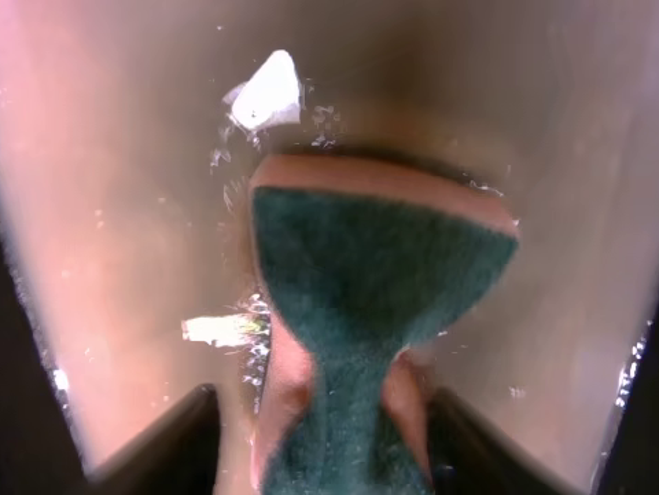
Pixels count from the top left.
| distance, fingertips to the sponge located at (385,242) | 4 centimeters |
